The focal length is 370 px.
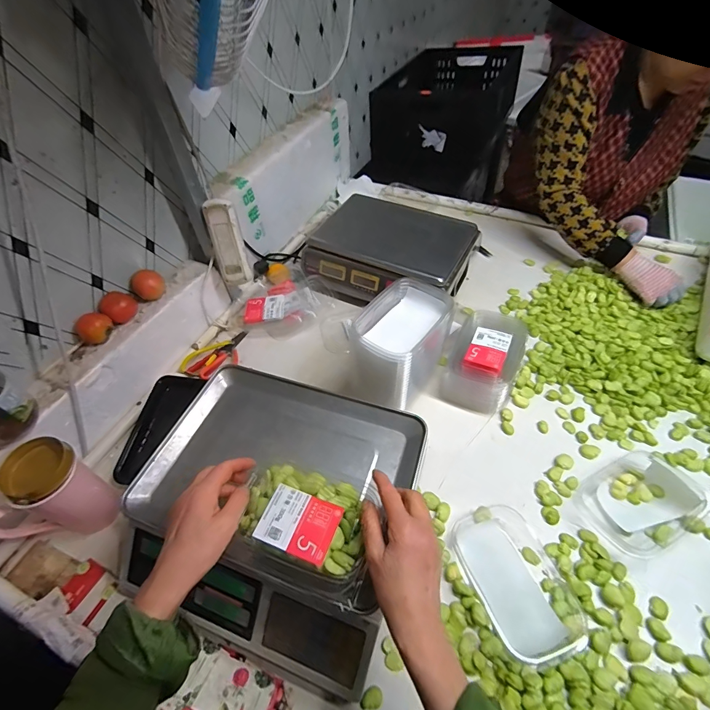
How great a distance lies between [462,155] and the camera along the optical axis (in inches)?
48.58

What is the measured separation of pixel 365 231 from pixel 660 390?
0.640m

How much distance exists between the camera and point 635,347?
0.680m

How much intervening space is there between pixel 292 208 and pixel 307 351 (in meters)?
0.408

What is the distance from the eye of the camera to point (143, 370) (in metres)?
0.649

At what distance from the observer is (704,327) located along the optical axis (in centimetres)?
68.0

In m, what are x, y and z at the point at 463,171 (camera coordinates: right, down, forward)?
(0.368, -0.620, 1.255)

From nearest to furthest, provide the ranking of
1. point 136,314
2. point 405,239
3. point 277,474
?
point 277,474 < point 136,314 < point 405,239

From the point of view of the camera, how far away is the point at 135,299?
632 millimetres

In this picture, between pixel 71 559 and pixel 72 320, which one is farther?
pixel 72 320

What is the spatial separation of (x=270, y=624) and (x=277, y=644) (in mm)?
24

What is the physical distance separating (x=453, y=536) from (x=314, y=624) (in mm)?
207

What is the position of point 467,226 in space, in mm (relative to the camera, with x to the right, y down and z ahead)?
(246, -280, 806)

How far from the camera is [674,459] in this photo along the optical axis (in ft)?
1.881

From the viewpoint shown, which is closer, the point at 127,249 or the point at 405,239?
the point at 127,249

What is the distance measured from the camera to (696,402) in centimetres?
62.7

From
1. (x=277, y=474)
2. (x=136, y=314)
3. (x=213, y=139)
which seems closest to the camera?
(x=277, y=474)

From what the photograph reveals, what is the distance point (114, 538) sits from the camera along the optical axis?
0.527 meters

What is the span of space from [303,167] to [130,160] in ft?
1.363

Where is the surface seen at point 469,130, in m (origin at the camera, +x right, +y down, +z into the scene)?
(0.367, -0.724, 1.192)

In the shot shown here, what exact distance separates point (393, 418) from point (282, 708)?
347mm

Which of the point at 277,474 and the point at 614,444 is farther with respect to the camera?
the point at 614,444

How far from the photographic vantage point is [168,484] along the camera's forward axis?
1.526ft
